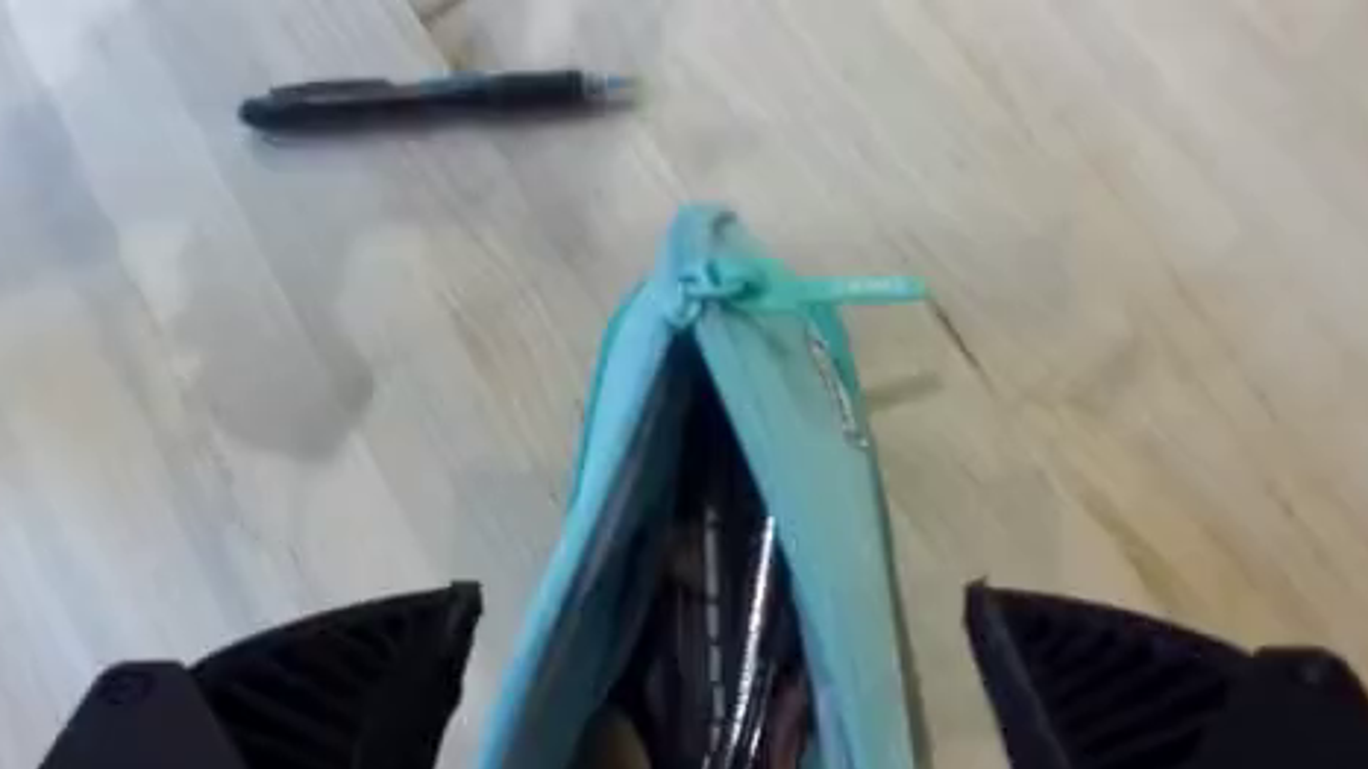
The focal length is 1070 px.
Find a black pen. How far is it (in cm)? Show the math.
Pixel: (321, 104)
Endpoints: (239, 109), (629, 92)
Size in the image = √((629 - 239)² + (109 - 92)²) = 390 px
Real size ≈ 14.2 cm
Distance = focal length × real size / size in the image = 1070 × 14.2 / 390 = 39.0 cm
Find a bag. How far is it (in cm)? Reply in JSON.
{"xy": [723, 327], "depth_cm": 24.9}
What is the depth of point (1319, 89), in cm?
34.0
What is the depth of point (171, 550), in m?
0.365
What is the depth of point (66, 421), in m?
0.382
